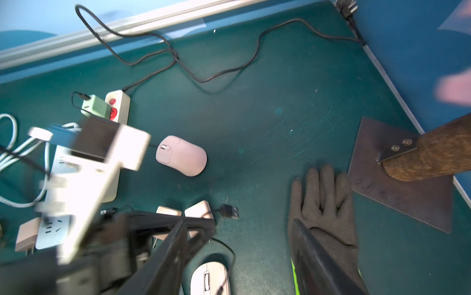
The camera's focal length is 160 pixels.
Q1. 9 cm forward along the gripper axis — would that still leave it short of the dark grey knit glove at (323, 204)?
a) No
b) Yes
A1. b

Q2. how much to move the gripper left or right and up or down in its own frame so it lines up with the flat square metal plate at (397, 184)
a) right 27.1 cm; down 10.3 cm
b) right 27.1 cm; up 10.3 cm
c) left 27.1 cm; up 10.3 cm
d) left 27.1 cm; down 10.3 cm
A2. a

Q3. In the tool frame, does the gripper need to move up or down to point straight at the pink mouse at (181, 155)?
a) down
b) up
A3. a

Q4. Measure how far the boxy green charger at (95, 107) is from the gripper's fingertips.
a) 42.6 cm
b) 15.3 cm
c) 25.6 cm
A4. a

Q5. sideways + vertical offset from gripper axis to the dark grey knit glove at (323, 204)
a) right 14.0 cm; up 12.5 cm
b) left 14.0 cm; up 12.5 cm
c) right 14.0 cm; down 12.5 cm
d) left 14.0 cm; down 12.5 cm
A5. c

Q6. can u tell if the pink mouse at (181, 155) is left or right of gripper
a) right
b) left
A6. b

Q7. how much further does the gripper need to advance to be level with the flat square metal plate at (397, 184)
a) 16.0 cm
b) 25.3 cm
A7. a

